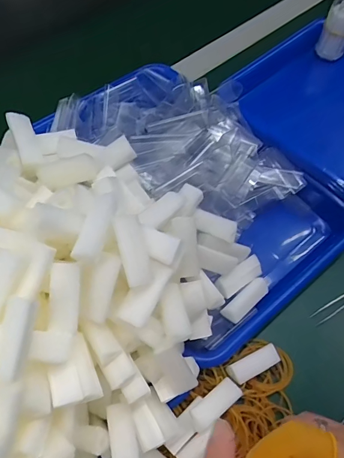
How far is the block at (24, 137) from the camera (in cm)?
31.3
